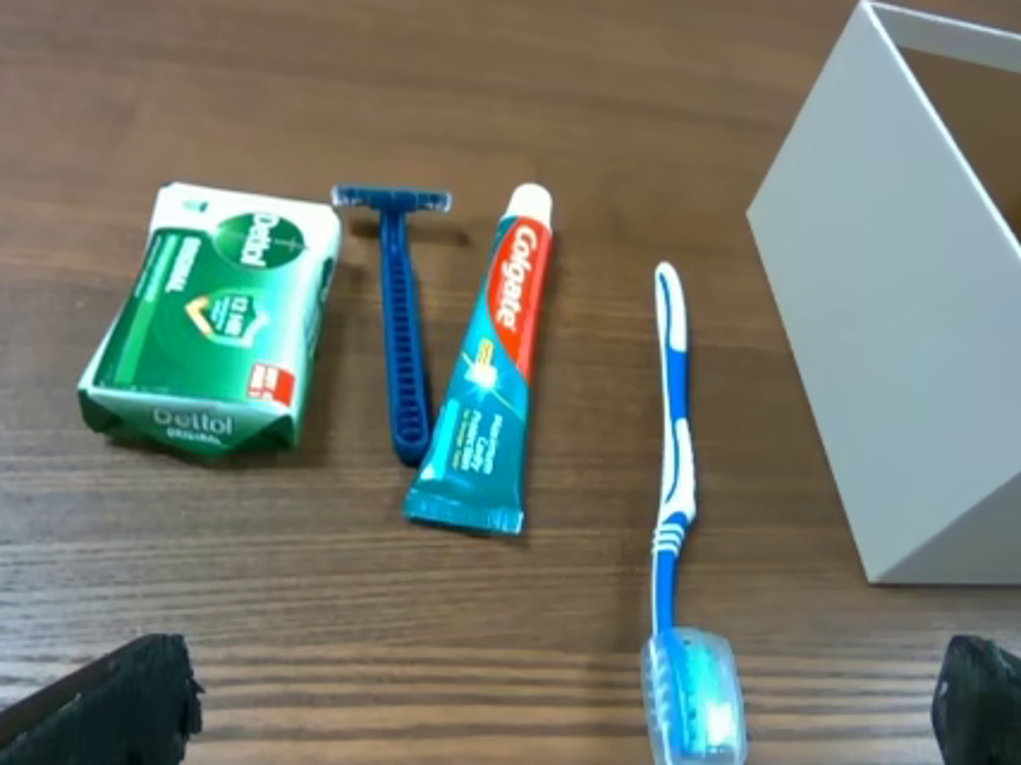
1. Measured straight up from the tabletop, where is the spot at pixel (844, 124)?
0.067m
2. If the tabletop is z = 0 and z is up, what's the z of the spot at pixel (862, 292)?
0.040m
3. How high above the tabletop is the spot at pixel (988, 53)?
0.091m
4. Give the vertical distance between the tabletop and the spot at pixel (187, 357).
0.028m
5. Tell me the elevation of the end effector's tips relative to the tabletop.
0.116m
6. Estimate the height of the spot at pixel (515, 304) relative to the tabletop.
0.018m
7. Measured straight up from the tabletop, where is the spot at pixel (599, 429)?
0.000m
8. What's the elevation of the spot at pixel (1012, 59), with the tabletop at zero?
0.090m
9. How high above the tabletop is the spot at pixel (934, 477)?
0.034m
